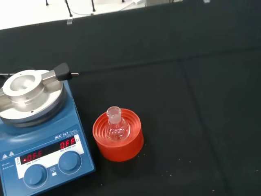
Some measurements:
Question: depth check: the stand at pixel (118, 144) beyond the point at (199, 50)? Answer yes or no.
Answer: no

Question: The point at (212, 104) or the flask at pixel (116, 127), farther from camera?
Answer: point at (212, 104)

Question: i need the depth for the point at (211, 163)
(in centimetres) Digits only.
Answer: 45.3

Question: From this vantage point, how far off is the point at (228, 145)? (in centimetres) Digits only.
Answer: 47.4

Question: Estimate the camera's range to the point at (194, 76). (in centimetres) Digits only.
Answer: 62.2

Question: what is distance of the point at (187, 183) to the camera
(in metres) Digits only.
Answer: 0.433

